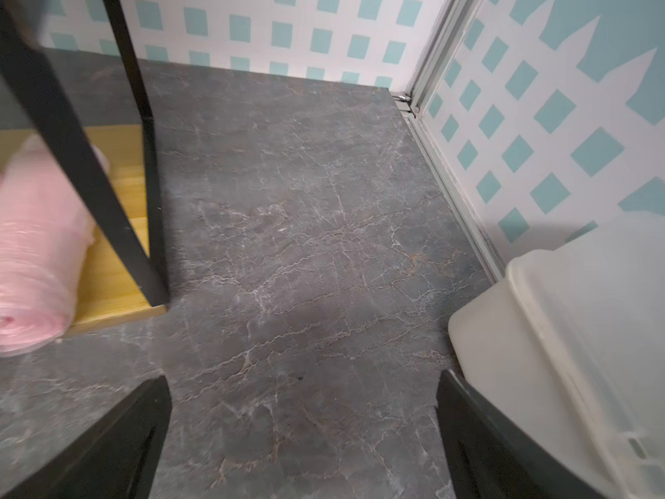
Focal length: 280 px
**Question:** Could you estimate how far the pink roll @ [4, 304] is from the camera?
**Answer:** About 13.7 cm.

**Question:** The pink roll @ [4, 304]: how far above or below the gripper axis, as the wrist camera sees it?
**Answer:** Up 0.1 cm.

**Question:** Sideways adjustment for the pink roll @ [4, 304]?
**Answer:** Left 14.5 cm.

